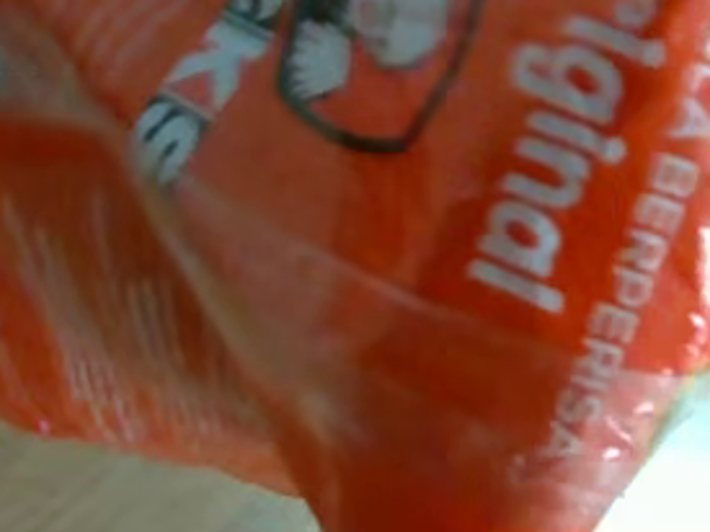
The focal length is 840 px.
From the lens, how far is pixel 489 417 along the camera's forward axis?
0.067 meters

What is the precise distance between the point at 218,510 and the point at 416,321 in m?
0.146

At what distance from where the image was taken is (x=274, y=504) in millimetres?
206

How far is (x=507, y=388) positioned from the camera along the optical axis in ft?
0.218

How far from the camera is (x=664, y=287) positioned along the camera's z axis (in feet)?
0.212

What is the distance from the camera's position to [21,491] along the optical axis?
0.181m

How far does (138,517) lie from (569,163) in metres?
0.155

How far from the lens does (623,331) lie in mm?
65

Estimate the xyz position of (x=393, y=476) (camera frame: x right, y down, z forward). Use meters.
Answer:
(0.003, 0.017, 0.070)

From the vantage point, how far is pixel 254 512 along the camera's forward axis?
8.02 inches

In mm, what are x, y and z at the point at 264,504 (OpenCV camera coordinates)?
(-21, 56, 204)

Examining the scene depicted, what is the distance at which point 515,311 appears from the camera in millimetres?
66

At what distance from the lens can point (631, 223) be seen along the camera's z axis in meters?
0.064

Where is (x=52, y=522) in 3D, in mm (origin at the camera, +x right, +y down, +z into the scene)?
(-62, 53, 184)
